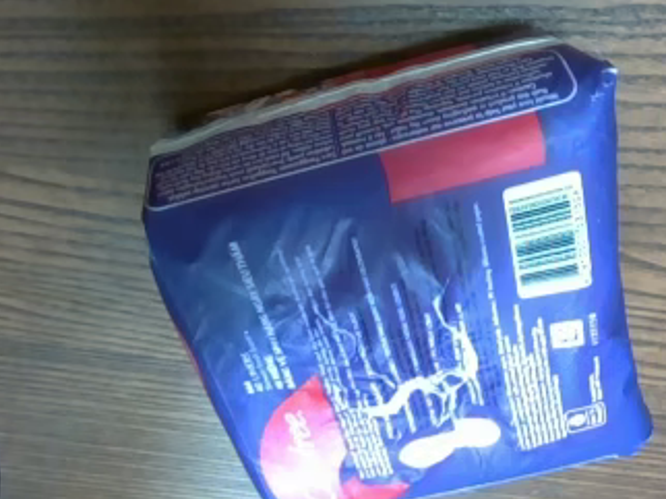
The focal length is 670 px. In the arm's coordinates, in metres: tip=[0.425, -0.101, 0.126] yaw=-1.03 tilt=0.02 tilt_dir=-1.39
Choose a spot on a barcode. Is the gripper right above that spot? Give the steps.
Barcode: pixel (545, 203)
Going straight down, the gripper lands at: (323, 220)
Gap right in the image ≈ 0.052 m
Gap up in the image ≈ 0.005 m
Image right, in the arm's axes = (cos(yaw), sin(yaw)) = (cos(-1.03), sin(-1.03)) = (0.515, -0.857)
Image up, in the arm's axes = (-sin(yaw), cos(yaw)) = (0.857, 0.515)
Move = gap right × image right + gap up × image up = 0.052 × (0.515, -0.857) + 0.005 × (0.857, 0.515) = (0.031, -0.042) m
Goal = tip + move = (0.425, -0.101) + (0.031, -0.042) = (0.456, -0.143) m
Length of the move = √(0.031² + (-0.042)²) = 0.052 m
Lined up (within 0.02 m)? 0.052 ≥ 0.02, so no
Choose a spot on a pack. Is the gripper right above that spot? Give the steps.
Pack: pixel (379, 214)
Going straight down, the gripper lands at: (323, 220)
Gap right in the image ≈ 0.013 m
Gap up in the image ≈ 0.003 m
Image right, in the arm's axes = (cos(yaw), sin(yaw)) = (cos(-1.03), sin(-1.03)) = (0.515, -0.857)
Image up, in the arm's axes = (-sin(yaw), cos(yaw)) = (0.857, 0.515)
Move = gap right × image right + gap up × image up = 0.013 × (0.515, -0.857) + 0.003 × (0.857, 0.515) = (0.009, -0.010) m
Goal = tip + move = (0.425, -0.101) + (0.009, -0.010) = (0.434, -0.111) m
Length of the move = √(0.009² + (-0.010)²) = 0.013 m
Lined up (within 0.02 m)? 0.013 < 0.02, so yes
